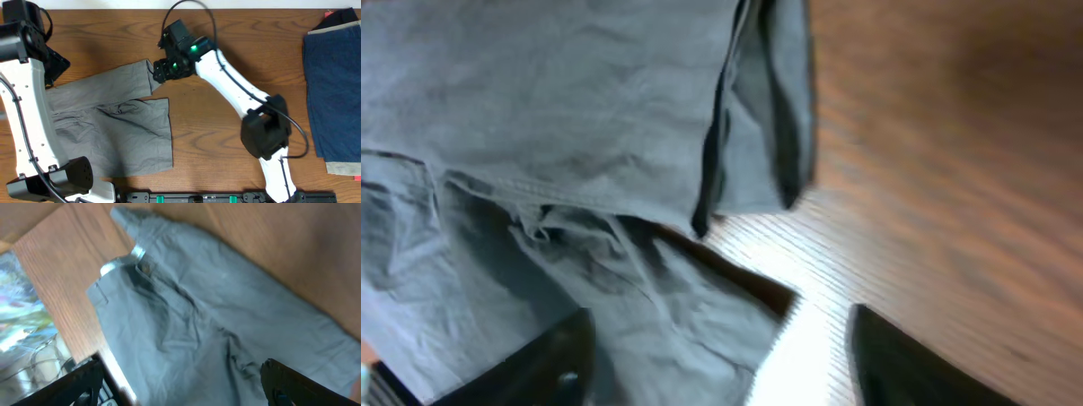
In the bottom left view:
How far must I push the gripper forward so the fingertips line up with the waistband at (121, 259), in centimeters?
Around 29.4 centimeters forward.
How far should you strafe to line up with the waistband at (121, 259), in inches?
It's 4.7 inches left.
